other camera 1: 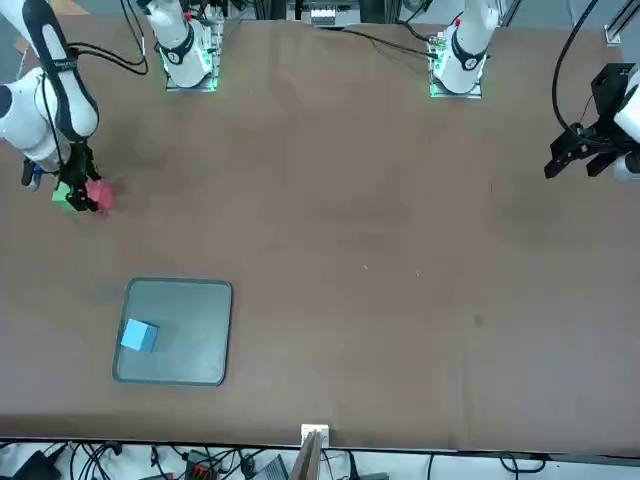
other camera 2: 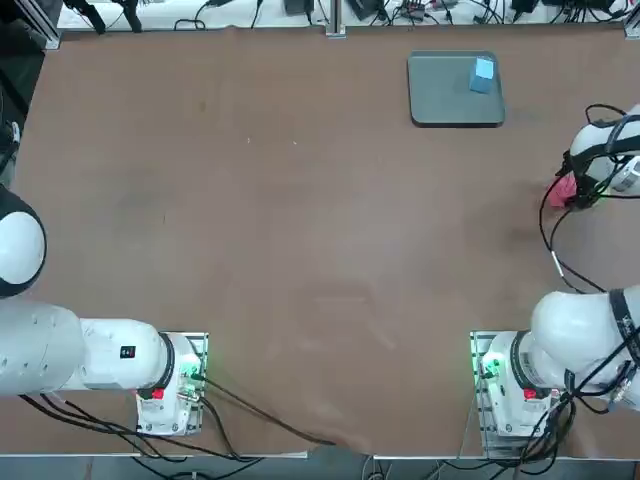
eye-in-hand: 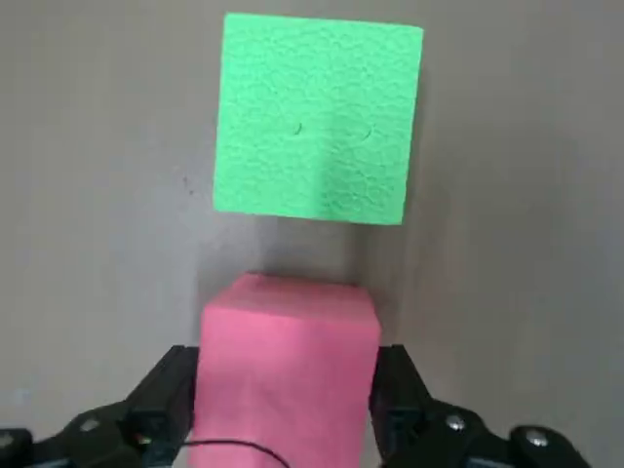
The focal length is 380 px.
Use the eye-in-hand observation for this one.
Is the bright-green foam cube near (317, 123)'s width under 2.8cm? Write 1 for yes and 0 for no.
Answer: 0
